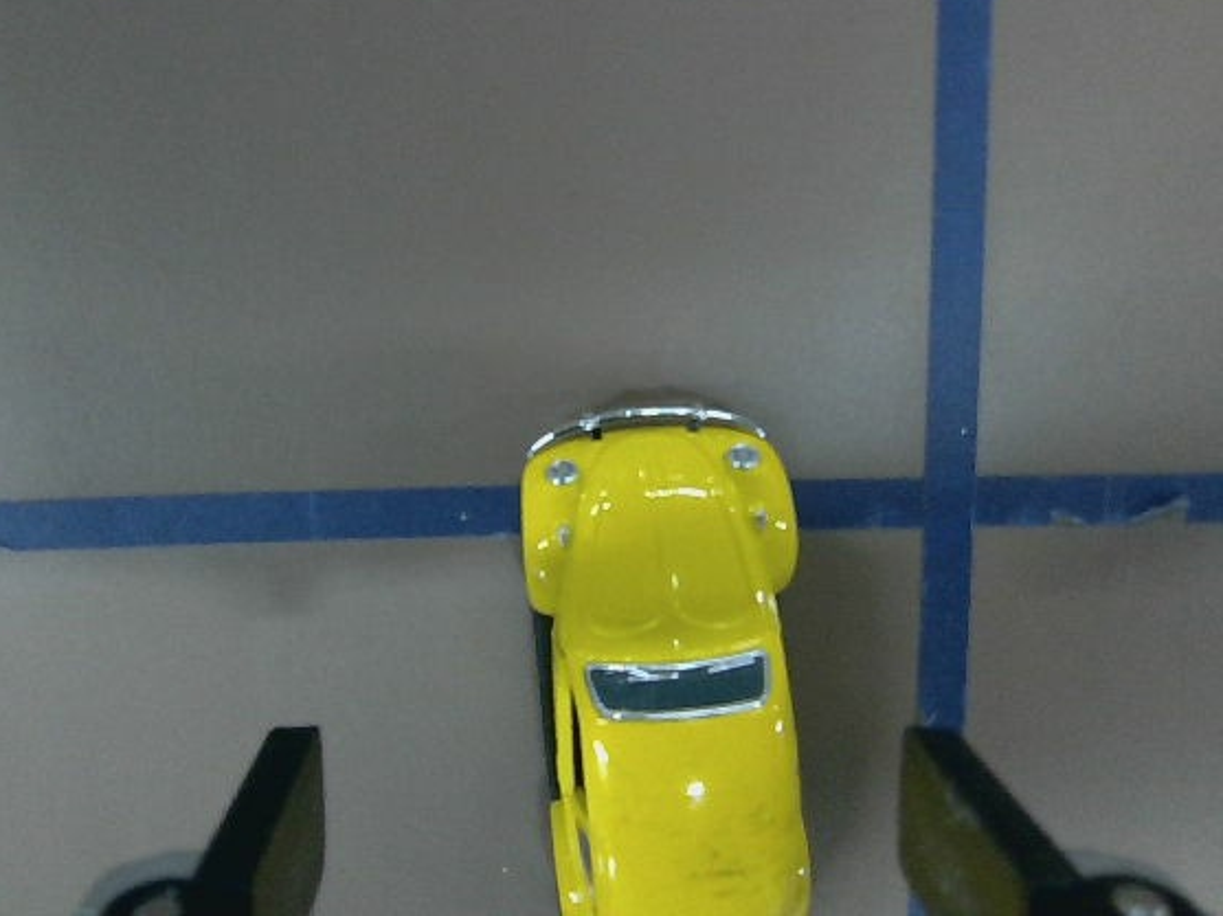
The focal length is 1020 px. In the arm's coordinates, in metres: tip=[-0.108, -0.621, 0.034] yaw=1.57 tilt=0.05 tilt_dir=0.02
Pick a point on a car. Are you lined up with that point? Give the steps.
Car: at (677, 719)
Where the gripper would land: (604, 757)
Gap right in the image ≈ 0.011 m
Gap up in the image ≈ 0.007 m
Image right, in the arm's axes = (cos(yaw), sin(yaw)) = (cos(1.57), sin(1.57)) = (0.001, 1.000)
Image up, in the arm's axes = (-sin(yaw), cos(yaw)) = (-1.000, 0.001)
Move = gap right × image right + gap up × image up = 0.011 × (0.001, 1.000) + 0.007 × (-1.000, 0.001) = (-0.007, 0.011) m
Target = tip + move = (-0.108, -0.621) + (-0.007, 0.011) = (-0.115, -0.610) m
Distance to move = √((-0.007)² + 0.011²) = 0.013 m
Lined up (within 0.02 m)? 0.013 < 0.02, so yes
